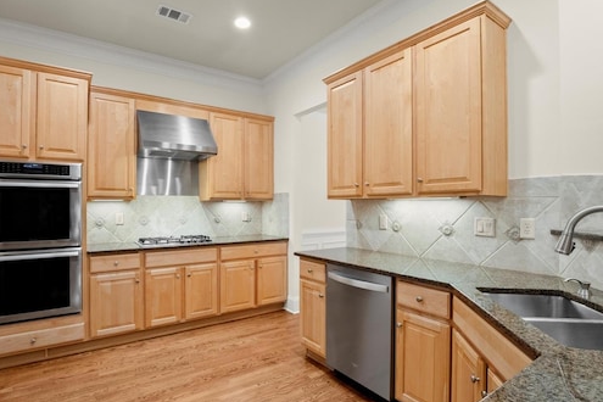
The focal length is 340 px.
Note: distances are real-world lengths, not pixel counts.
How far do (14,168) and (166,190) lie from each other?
1.53 metres

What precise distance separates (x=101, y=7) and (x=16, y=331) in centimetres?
291

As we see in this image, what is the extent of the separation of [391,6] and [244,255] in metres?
2.95

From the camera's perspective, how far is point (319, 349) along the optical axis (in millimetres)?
2774

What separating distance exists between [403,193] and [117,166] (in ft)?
9.47

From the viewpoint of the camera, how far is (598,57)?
1933mm

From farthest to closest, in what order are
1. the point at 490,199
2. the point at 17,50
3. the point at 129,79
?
1. the point at 129,79
2. the point at 17,50
3. the point at 490,199

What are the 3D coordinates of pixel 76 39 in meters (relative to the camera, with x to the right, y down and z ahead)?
(-2.38, -1.70, 3.53)

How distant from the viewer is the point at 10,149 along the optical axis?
2742 mm

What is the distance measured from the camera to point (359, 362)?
2381 millimetres

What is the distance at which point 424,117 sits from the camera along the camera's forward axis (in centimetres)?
234

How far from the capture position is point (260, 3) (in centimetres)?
306

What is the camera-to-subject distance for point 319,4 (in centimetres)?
309

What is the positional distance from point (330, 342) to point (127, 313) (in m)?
2.03

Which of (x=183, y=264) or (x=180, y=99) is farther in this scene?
(x=180, y=99)

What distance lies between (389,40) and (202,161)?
2.50 meters

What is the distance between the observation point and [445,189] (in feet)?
7.25

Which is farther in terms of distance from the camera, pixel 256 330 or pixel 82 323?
pixel 256 330

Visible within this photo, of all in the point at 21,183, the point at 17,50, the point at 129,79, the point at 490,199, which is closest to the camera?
the point at 490,199

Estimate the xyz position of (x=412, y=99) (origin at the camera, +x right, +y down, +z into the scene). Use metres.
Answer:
(0.77, -0.71, 2.42)

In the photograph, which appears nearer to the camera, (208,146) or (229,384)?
(229,384)

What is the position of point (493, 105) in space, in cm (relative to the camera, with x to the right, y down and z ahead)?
(118, -59, 214)

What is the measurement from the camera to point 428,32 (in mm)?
2312
